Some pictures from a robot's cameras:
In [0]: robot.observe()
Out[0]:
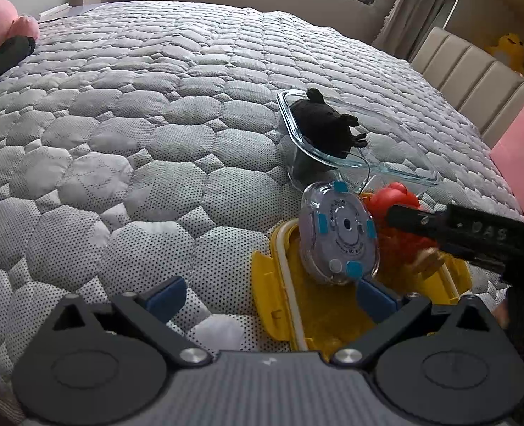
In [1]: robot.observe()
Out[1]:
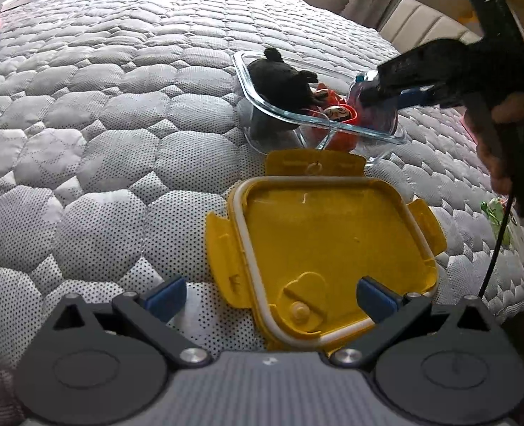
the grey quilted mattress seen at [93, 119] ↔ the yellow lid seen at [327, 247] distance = 24 cm
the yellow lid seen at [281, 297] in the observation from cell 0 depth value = 18 cm
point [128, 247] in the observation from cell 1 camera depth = 15 cm
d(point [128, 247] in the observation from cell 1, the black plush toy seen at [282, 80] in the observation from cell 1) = 19 cm
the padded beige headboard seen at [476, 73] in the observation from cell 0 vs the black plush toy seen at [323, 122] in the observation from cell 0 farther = the padded beige headboard
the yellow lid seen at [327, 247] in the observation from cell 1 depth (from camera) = 20 cm
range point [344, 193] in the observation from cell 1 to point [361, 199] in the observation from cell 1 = 2 cm
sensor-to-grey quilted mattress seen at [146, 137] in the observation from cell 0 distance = 25 cm
